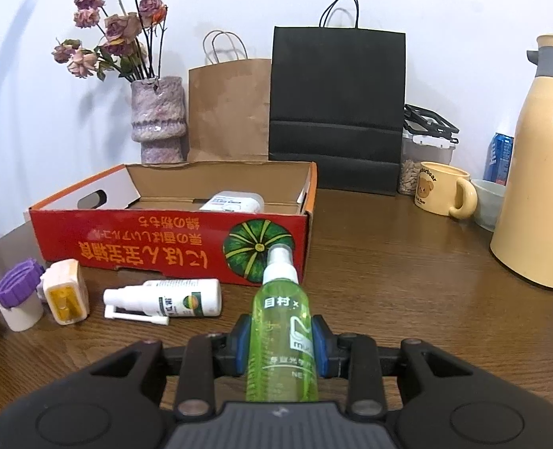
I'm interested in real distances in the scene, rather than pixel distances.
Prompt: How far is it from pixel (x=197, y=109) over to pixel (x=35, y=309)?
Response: 57.9 cm

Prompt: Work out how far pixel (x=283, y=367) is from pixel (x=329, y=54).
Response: 55.9 cm

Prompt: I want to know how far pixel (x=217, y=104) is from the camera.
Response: 62.6 cm

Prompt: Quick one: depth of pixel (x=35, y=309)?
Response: 19.5 cm

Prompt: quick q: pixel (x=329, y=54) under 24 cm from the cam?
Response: nope

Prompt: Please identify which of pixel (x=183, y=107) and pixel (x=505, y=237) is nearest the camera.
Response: pixel (x=505, y=237)

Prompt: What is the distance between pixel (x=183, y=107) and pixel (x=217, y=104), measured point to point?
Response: 10.4 cm

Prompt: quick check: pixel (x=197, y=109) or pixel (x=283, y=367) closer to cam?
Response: pixel (x=283, y=367)

